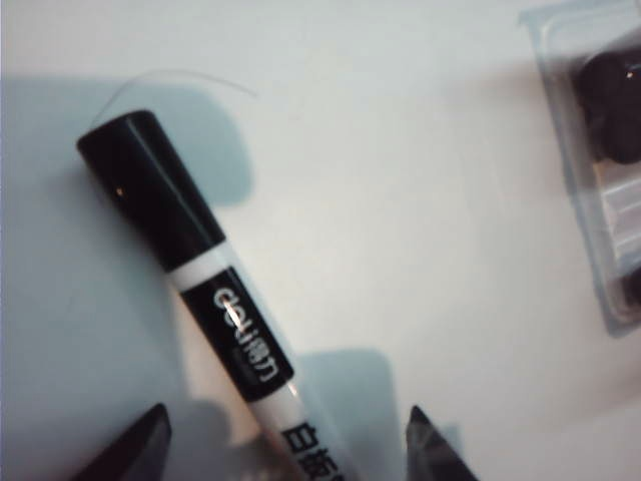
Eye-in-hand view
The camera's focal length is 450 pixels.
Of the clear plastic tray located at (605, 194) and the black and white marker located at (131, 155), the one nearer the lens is the black and white marker.
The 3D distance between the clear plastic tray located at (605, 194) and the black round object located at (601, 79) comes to 0.03 metres.
